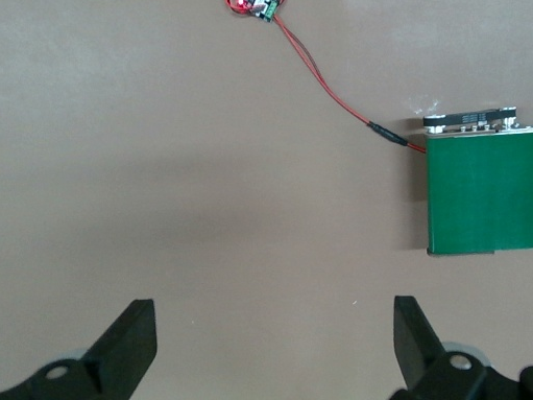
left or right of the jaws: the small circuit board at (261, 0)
left
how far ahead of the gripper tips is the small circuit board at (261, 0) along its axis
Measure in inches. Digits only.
14.8
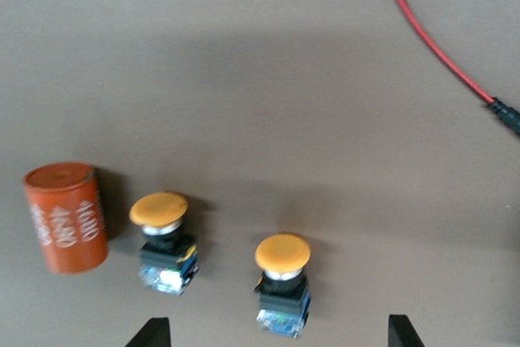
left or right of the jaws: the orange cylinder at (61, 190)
left
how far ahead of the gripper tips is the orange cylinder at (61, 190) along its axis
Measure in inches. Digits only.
4.1
